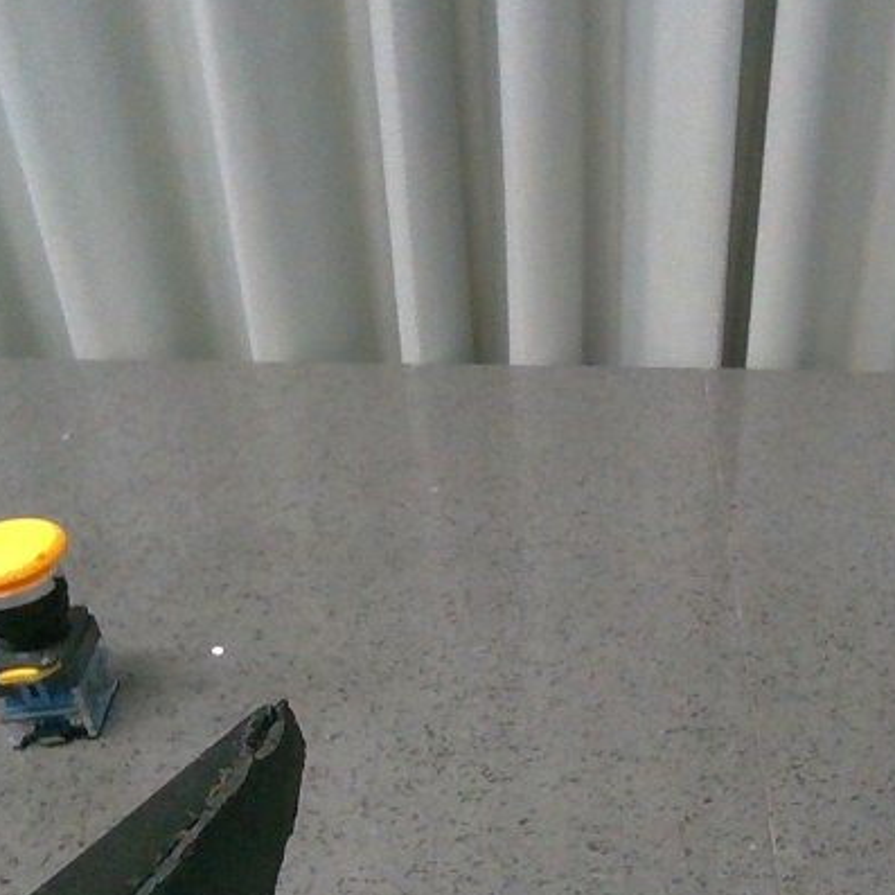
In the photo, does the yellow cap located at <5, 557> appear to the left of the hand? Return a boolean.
True
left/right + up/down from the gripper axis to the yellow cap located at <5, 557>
Left by 19.4 centimetres / down by 8.8 centimetres.
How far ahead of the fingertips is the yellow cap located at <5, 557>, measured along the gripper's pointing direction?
17.3 centimetres.
